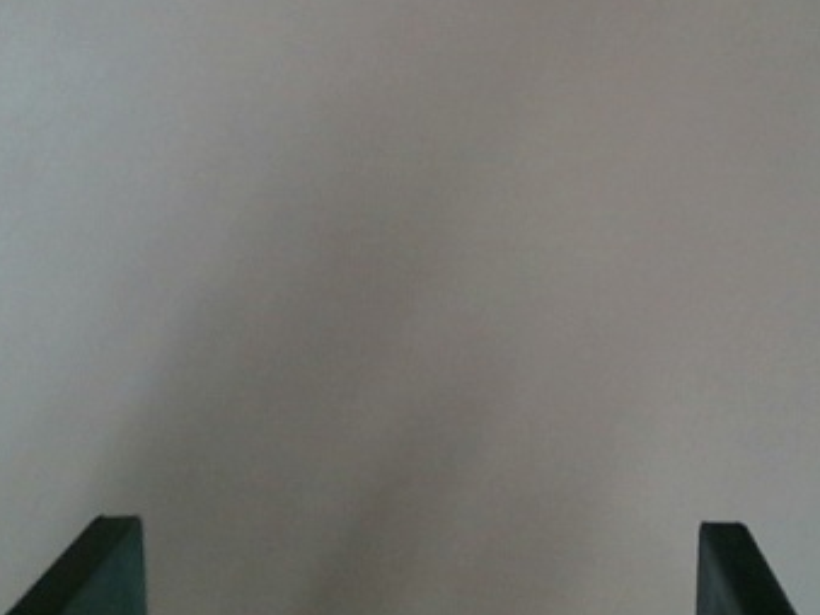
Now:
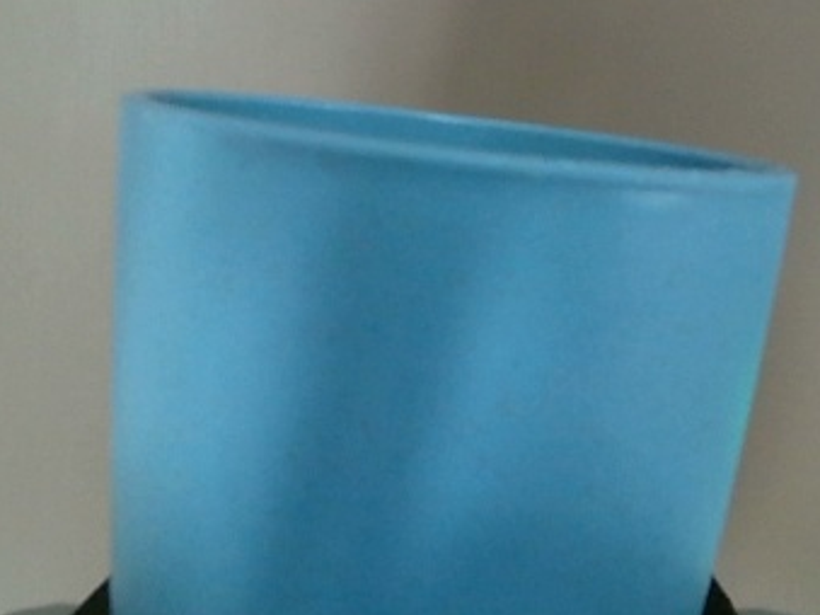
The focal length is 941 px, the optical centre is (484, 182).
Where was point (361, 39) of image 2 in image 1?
[285, 223]
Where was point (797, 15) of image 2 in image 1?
[638, 267]
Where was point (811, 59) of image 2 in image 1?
[647, 305]
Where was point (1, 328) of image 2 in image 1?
out of view
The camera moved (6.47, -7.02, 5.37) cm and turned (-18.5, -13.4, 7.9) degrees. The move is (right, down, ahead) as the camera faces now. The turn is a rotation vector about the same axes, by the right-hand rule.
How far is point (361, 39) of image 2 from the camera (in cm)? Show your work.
In image 1: (285, 223)
Lens distortion: small
Corrected for the turn = (285, 223) rotated by (18.5, 13.4, -7.9) degrees = (492, -73)
Shift in x = 492 - 361 = 131 px
Pixels from centre = 492 - 484 = 8 px
Depth = (focal length * move right - pixels from centre * move ahead) / shift = (941 * 6.47 - 8 * 5.37) / 131 = (6088.27 - 42.96) / 131 = 6045.31 / 131 = 46.1 cm
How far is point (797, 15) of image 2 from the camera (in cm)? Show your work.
In image 1: (638, 267)
Lens distortion: small
Corrected for the turn = (638, 267) rotated by (18.5, 13.4, -7.9) degrees = (876, -88)
Shift in y = -88 - 15 = -103 px
Pixels from centre = -88 - 182 = -270 px
Depth = (focal length * move down - pixels from centre * move ahead) / shift = (941 * (-7.02) - (-270) * 5.37) / (-103) = (-6605.82 - (-1449.9)) / (-103) = -5155.92 / (-103) = 50.1 cm
